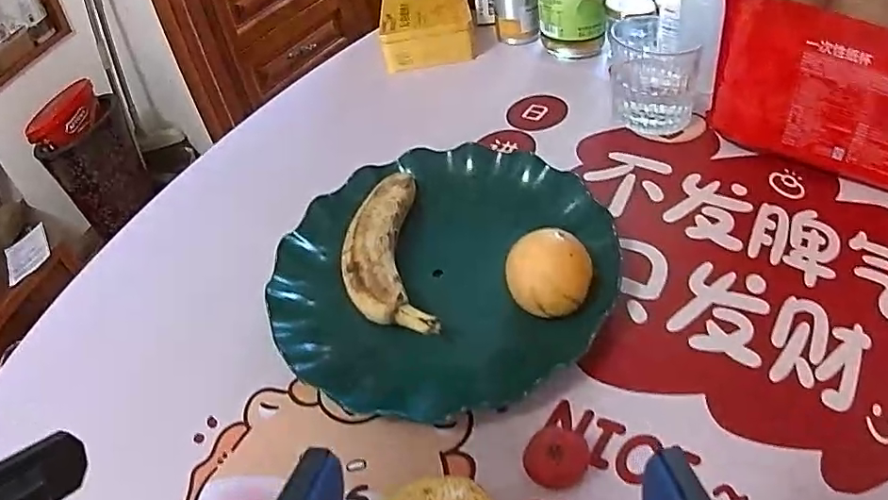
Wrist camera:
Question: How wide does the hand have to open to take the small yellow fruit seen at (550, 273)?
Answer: 5.3 cm

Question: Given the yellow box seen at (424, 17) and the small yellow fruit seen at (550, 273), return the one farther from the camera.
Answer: the yellow box

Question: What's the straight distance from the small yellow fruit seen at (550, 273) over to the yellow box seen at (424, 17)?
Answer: 41.1 cm

